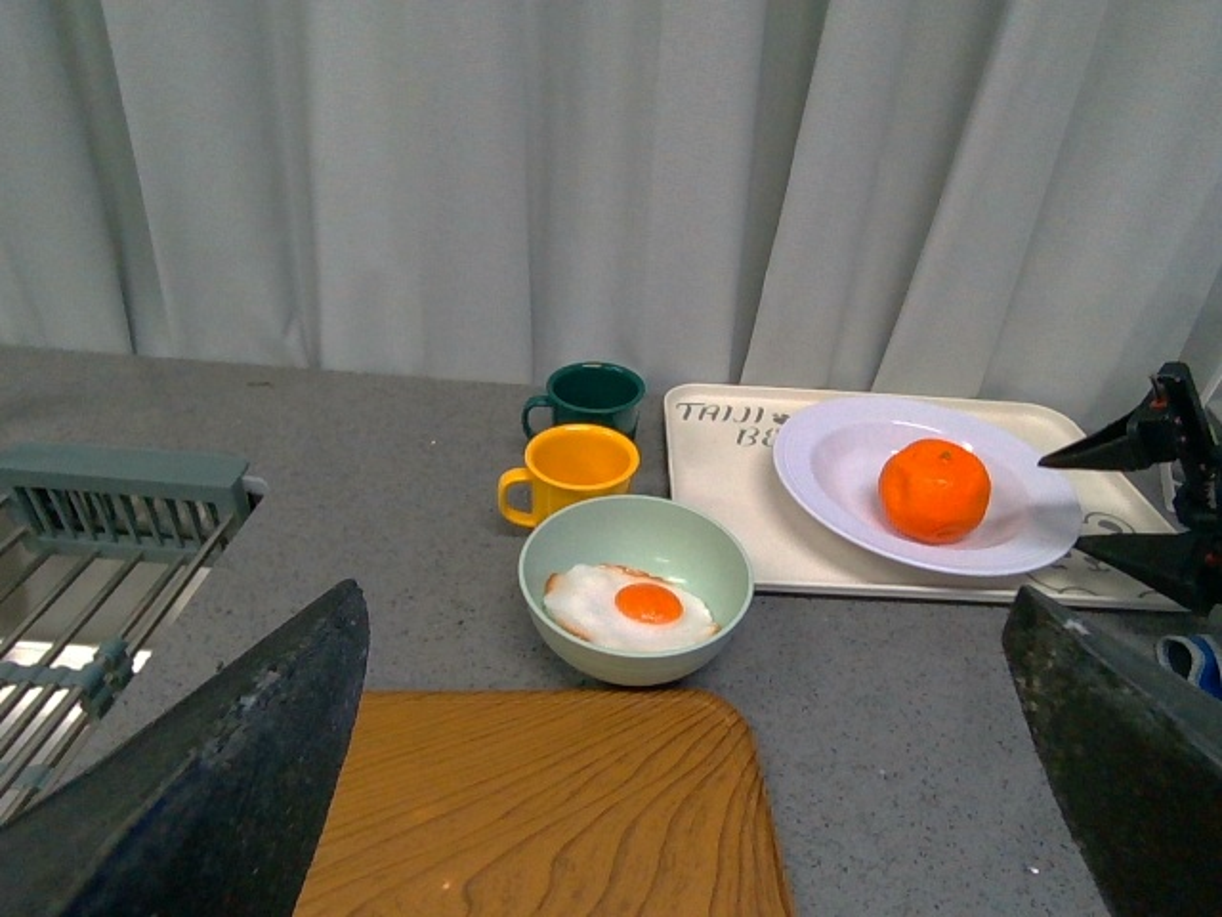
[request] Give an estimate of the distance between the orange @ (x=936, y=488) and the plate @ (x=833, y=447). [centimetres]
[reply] 12.4 cm.
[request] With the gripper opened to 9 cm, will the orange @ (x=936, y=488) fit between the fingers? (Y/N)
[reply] Y.
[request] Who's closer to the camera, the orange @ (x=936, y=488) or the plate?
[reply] The orange.
